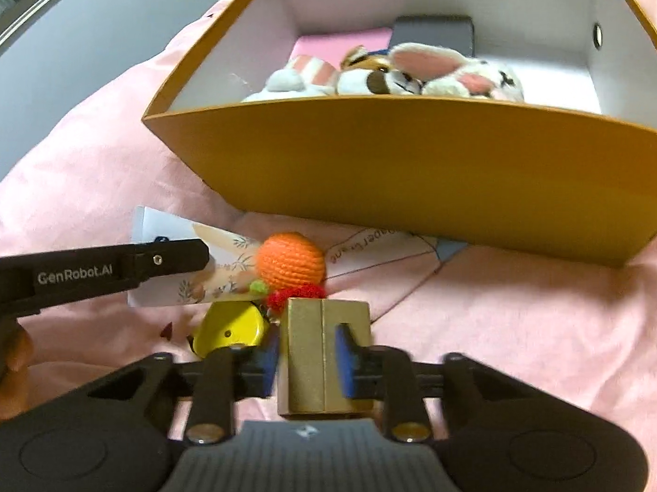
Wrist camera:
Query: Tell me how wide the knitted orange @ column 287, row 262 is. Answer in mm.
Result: 41
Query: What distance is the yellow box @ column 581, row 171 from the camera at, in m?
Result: 0.109
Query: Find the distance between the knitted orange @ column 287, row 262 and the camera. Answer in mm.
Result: 204
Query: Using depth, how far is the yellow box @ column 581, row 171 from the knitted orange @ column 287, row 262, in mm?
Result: 161
